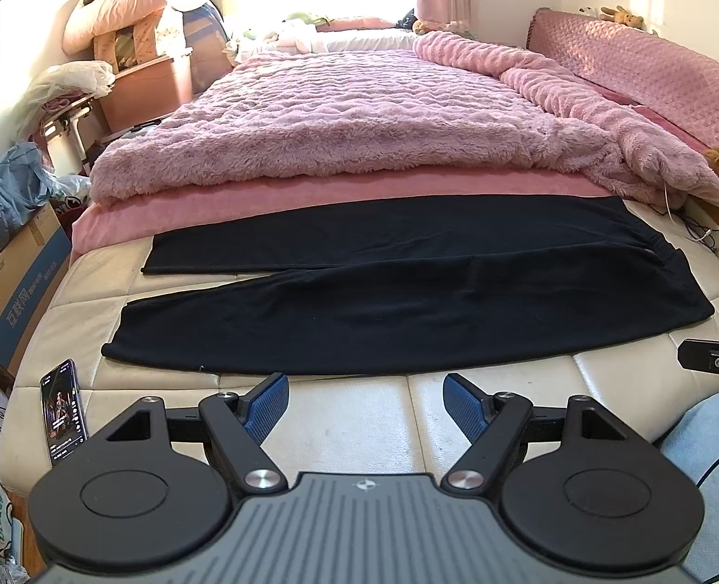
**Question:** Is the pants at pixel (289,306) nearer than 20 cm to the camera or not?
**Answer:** No.

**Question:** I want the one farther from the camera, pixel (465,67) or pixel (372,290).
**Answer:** Pixel (465,67).

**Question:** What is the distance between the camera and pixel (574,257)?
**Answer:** Around 42.0 cm.

